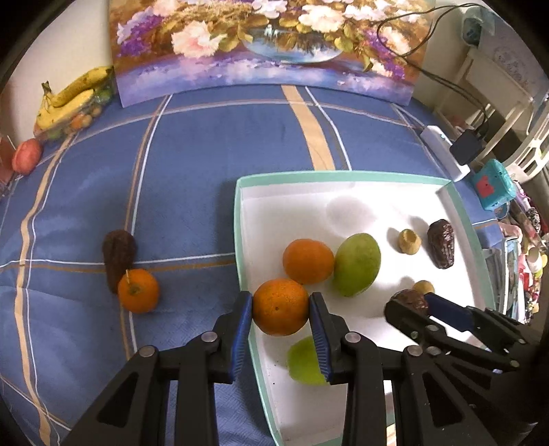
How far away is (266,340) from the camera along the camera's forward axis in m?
0.15

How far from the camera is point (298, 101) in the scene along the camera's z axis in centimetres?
26.8

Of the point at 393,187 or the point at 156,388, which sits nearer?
the point at 156,388

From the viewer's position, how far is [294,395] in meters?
0.13

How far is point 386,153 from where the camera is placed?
0.24m

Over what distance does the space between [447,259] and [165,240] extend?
0.29m

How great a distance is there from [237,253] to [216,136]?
15.7 centimetres

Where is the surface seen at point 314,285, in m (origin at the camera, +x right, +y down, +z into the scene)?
(0.030, 0.037, 0.167)

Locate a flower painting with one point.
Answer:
[268,45]

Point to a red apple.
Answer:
[26,159]

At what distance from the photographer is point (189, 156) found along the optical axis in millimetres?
203

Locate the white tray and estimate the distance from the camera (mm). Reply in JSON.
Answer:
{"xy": [260, 202], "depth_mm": 190}

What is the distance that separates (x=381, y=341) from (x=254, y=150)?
0.23 meters

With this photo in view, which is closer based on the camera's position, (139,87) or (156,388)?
(156,388)

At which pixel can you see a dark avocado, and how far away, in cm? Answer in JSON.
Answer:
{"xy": [118, 256], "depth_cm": 13.6}

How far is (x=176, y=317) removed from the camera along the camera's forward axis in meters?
0.15

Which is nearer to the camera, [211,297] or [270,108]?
[211,297]

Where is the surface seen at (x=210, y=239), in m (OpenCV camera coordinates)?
(-0.057, -0.001, 0.175)

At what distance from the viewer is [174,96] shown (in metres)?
0.26

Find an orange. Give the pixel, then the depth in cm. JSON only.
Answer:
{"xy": [138, 291], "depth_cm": 12.5}

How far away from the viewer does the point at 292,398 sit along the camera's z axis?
0.13 meters
